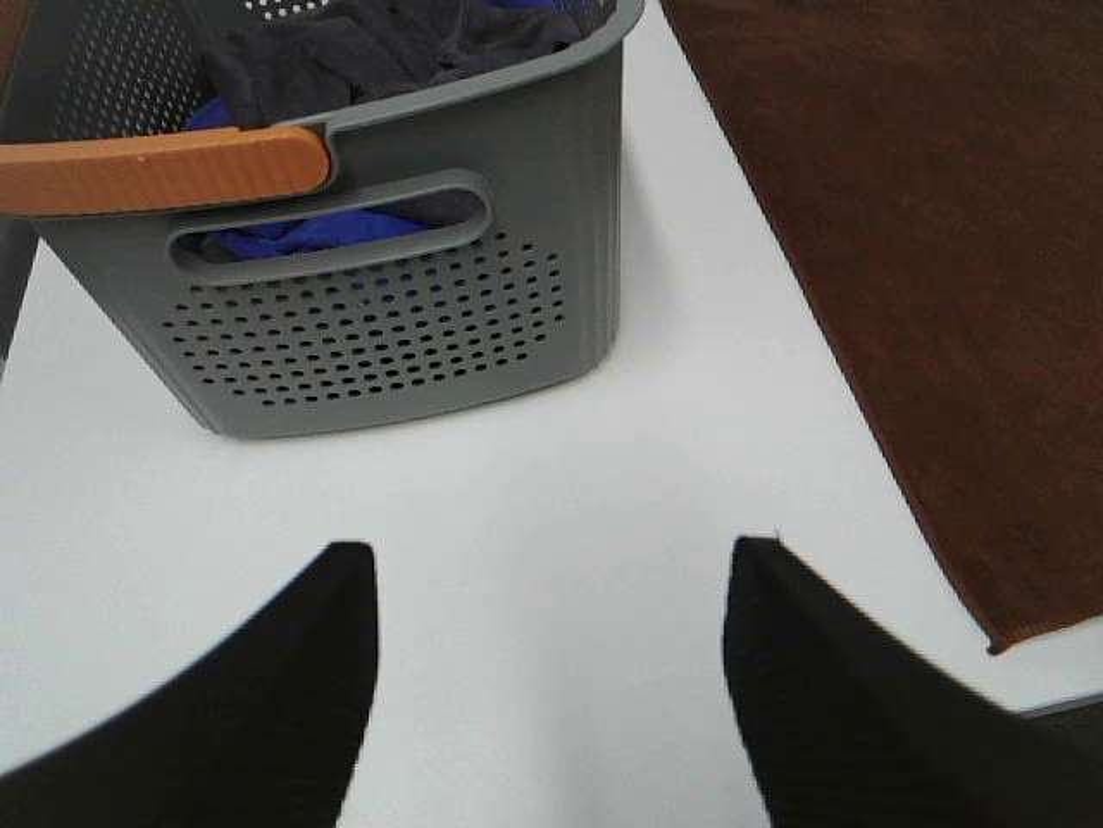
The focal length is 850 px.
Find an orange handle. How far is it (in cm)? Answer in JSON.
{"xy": [157, 169], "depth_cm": 27.8}
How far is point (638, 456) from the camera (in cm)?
41.8
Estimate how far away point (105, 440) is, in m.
0.451
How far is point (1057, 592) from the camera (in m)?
0.358
